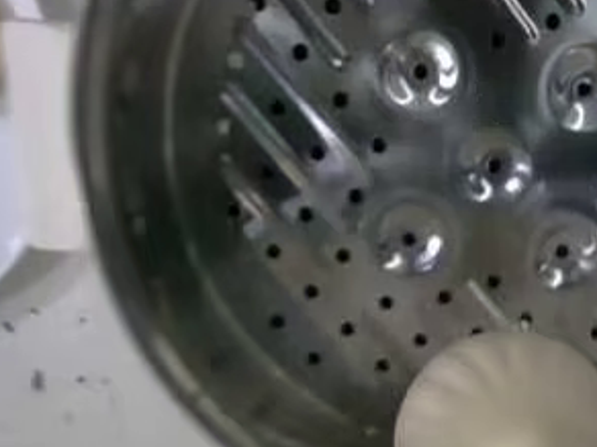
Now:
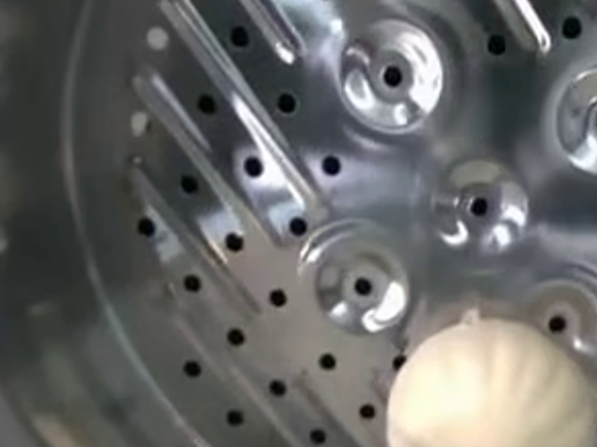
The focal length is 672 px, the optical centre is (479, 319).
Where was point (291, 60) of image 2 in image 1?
[340, 66]
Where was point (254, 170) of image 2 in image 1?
[318, 155]
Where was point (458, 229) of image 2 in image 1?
[481, 186]
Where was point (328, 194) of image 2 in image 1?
[377, 169]
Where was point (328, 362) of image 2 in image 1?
[386, 303]
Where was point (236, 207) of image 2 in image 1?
[305, 186]
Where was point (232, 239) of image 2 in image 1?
[303, 212]
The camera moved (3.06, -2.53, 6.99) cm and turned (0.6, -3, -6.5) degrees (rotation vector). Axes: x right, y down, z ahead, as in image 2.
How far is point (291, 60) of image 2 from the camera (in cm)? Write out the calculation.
Same point in image 1: (340, 66)
Lens distortion: small
Corrected for the turn = (340, 66) rotated by (-0.6, 3, 6.5) degrees = (405, 64)
Shift in x = 405 - 291 = 114 px
Pixels from centre = 405 - 479 = -74 px
Depth = (focal length × move right - pixels from centre × move ahead) / shift = (672 × 3.06 - (-74) × 6.99) / 114 = (2056.32 - (-517.26)) / 114 = 2573.58 / 114 = 22.6 cm
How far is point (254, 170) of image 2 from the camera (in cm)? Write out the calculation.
Same point in image 1: (318, 155)
Lens distortion: small
Corrected for the turn = (318, 155) rotated by (-0.6, 3, 6.5) degrees = (374, 149)
Shift in x = 374 - 254 = 120 px
Pixels from centre = 374 - 479 = -105 px
Depth = (focal length × move right - pixels from centre × move ahead) / shift = (672 × 3.06 - (-105) × 6.99) / 120 = (2056.32 - (-733.95)) / 120 = 2790.27 / 120 = 23.3 cm
